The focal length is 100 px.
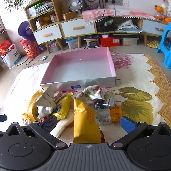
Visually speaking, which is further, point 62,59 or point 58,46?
point 58,46

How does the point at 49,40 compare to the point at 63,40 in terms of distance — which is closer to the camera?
the point at 49,40

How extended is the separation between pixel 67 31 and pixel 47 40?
29.3 cm

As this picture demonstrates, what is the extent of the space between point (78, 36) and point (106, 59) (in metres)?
0.832

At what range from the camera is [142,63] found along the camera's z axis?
36.7cm

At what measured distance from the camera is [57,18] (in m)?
0.897

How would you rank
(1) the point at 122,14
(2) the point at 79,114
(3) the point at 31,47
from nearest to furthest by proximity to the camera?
(2) the point at 79,114 → (1) the point at 122,14 → (3) the point at 31,47

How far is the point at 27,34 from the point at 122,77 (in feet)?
4.532

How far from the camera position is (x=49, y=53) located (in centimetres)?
130.5

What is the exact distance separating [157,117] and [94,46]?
0.912m

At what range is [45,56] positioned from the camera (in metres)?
1.247

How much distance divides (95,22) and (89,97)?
38.83 inches

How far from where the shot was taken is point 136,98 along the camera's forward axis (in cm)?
26.5

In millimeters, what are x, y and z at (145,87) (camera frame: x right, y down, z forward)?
(199, 4, 283)

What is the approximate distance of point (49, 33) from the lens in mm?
1027

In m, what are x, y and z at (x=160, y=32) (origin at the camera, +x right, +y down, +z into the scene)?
(0.913, -0.688, 0.808)

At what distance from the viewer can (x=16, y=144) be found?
44 mm

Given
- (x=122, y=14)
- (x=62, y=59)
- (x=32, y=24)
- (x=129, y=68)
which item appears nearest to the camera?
(x=129, y=68)

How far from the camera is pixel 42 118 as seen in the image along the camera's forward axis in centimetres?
25.2

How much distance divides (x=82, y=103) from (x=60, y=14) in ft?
3.858

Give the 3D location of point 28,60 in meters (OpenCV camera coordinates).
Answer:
(-0.922, -0.429, 1.370)

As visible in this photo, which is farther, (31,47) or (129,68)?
(31,47)

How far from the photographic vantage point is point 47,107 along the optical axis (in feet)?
0.808
